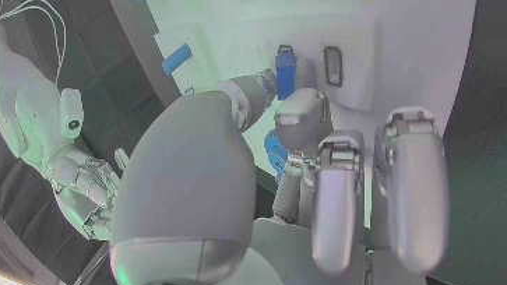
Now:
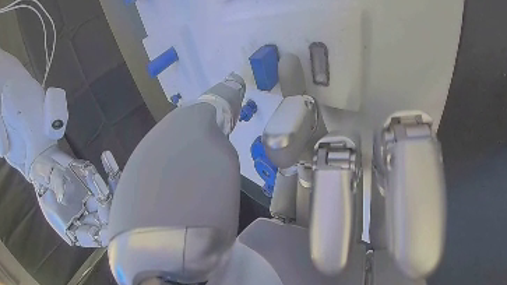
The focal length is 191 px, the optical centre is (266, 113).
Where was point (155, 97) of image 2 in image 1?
[169, 92]
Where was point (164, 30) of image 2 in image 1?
[176, 27]
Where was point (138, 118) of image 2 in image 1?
[150, 107]
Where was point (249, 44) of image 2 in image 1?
[264, 44]
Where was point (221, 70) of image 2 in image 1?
[235, 67]
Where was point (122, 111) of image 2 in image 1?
[133, 103]
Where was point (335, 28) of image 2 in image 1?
[349, 33]
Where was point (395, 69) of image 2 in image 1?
[406, 73]
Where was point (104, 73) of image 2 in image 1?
[114, 66]
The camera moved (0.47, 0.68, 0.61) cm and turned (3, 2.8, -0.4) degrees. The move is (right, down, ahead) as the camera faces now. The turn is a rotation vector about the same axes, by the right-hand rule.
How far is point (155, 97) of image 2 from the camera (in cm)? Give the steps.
Match in image 1: (169, 92)
Lens distortion: too large to triangulate
Estimated depth ≈ 47.5 cm
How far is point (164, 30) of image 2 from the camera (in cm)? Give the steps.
Match in image 1: (176, 27)
Lens distortion: too large to triangulate
Estimated depth ≈ 22.9 cm
